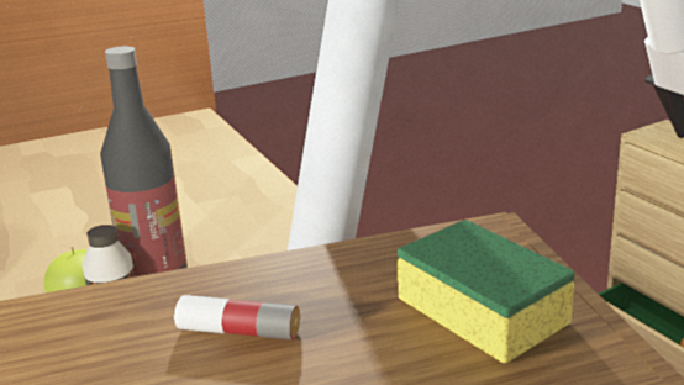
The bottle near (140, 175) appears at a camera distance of 90.1 centimetres.
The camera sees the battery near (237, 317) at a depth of 43.6 centimetres.
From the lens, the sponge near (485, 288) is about 41.0 centimetres away.
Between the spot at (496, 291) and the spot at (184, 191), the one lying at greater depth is the spot at (184, 191).
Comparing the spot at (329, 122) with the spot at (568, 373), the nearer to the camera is the spot at (568, 373).
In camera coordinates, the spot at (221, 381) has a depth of 41.1 centimetres.
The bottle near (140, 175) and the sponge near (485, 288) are 57.6 centimetres apart.
